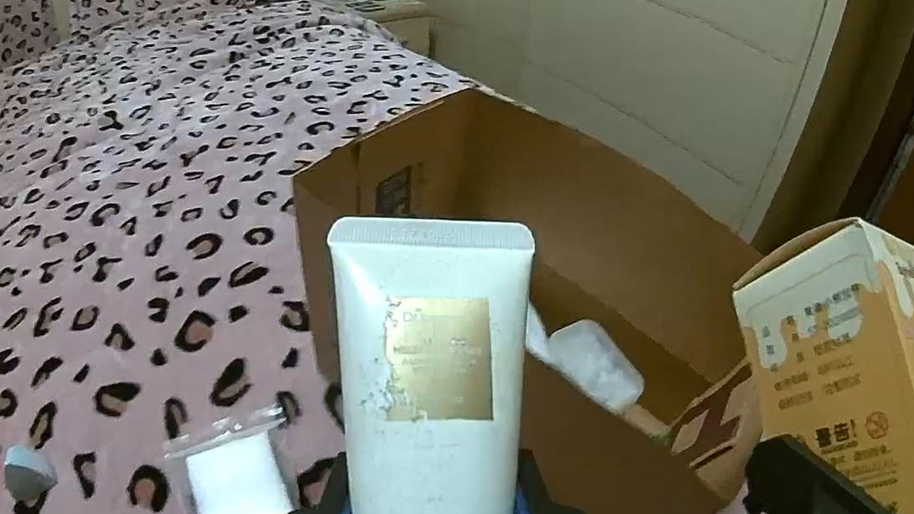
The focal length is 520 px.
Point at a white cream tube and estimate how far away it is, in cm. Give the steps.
Location: (428, 425)
Opposite edges: (347, 466), (516, 466)
Apparent size = 516 - 347 = 169 px
True size ≈ 3.3 cm
Depth = focal length * true size / apparent size = 520 * 3.3 / 169 = 10.2 cm
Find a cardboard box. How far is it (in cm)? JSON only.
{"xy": [532, 207], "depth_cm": 32.4}
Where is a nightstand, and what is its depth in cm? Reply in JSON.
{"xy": [402, 14], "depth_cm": 150.0}
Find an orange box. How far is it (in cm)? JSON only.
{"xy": [868, 375], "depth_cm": 8.0}
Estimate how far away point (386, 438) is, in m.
0.094
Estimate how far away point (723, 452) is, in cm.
19.0
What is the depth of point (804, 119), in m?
0.725
